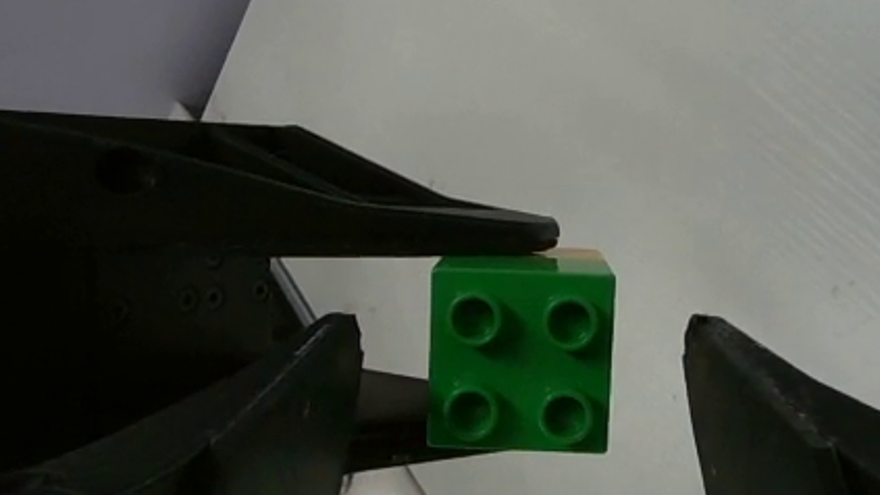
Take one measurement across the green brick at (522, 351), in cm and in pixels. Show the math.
True span ≈ 3.0 cm
Opposite edges: (429, 349), (610, 353)
Span in the image = √((610 − 429)² + (353 − 349)²) = 181 px
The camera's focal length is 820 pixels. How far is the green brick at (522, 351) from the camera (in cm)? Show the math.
Distance from the camera = focal length × true span / span in the image = 820 × 3.0 / 181 = 13.6 cm
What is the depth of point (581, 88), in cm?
43.1
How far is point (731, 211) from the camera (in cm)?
37.0
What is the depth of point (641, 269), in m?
0.400
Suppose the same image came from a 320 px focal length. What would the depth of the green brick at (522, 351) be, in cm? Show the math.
Distance from the camera = focal length × true span / span in the image = 320 × 3.0 / 181 = 5.3 cm
